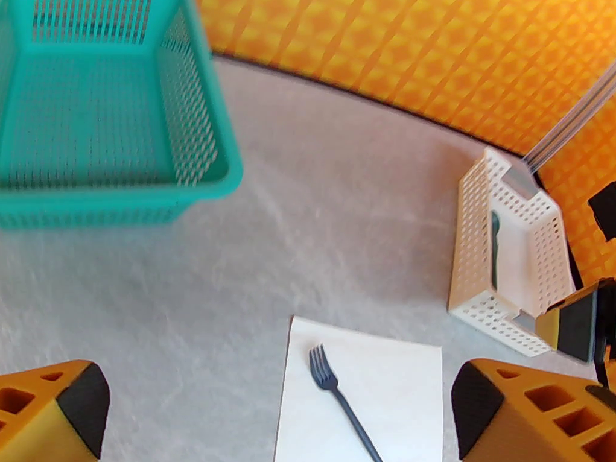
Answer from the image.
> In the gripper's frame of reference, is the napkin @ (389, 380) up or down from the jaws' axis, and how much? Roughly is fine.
down by 27 centimeters
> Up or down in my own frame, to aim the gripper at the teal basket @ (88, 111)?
down
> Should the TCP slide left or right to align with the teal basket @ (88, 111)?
left
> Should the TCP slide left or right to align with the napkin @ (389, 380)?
right
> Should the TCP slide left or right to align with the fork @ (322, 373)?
right
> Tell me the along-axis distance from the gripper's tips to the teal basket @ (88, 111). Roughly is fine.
37 centimeters
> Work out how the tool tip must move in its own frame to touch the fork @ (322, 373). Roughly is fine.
right by 6 centimeters, down by 24 centimeters, forward by 17 centimeters
